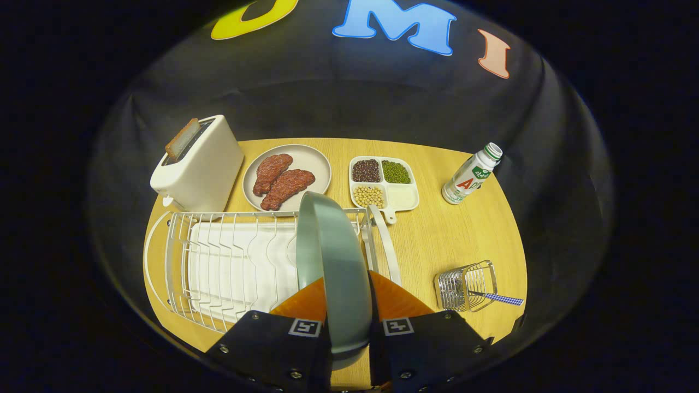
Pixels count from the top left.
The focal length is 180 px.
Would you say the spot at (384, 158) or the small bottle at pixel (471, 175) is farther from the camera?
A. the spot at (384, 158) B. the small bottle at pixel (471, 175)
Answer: A. the spot at (384, 158)
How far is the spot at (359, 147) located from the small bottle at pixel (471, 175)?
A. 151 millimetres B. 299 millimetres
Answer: B. 299 millimetres
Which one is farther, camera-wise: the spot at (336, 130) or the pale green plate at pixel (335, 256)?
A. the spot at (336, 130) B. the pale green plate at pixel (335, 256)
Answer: A. the spot at (336, 130)
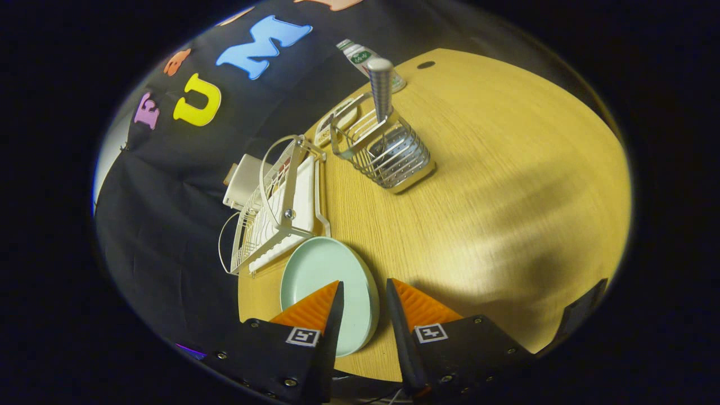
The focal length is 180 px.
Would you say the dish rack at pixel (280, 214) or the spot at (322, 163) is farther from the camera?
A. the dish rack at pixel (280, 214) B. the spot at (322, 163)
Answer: B. the spot at (322, 163)
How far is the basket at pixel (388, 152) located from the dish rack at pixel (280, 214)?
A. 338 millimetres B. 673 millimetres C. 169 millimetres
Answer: C. 169 millimetres
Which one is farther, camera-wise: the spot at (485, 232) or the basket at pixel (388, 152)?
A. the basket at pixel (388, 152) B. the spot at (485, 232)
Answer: A. the basket at pixel (388, 152)
